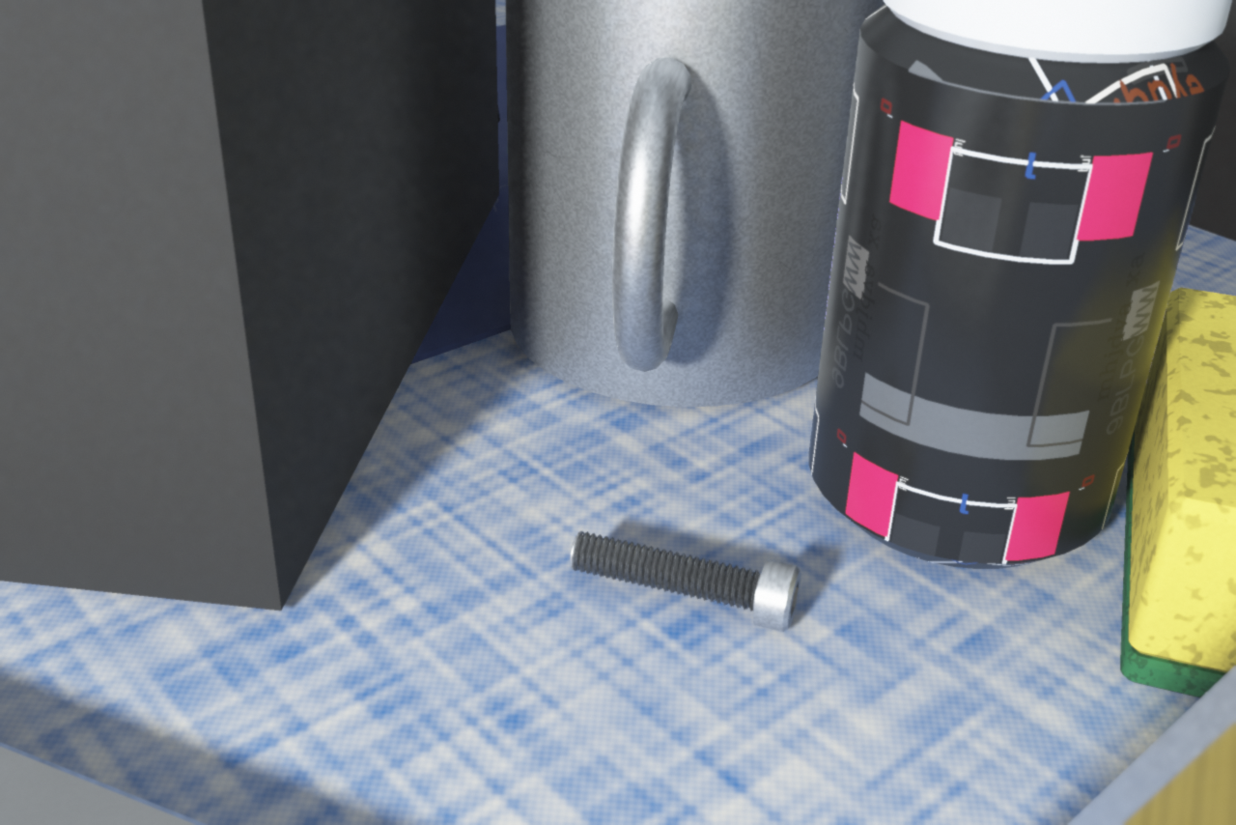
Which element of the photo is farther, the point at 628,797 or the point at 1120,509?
the point at 1120,509

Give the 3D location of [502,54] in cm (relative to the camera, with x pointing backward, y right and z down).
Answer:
(-54.1, -4.6, -14.1)

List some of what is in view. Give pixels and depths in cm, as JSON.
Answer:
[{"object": "mug", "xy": [722, 190], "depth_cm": 28.9}]

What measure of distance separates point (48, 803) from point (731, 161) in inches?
6.91

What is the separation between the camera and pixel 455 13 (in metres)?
0.343

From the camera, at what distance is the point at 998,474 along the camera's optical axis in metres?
0.252

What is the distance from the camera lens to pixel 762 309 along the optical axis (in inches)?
12.09

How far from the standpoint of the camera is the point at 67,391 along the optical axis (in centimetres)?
23.2

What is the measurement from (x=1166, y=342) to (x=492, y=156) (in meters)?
0.207

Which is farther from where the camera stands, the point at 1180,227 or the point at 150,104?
the point at 1180,227

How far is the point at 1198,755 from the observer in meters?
0.114

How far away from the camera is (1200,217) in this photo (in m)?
0.614

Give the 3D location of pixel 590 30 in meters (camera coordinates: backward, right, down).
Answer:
(-0.278, -0.006, -0.078)

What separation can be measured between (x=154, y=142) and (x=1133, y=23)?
15.0 cm

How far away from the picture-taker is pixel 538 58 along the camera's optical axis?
0.291 m

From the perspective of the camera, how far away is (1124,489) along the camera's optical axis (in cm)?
29.6

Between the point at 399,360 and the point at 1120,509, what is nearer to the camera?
the point at 1120,509

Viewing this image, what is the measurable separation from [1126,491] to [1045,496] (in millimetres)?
50
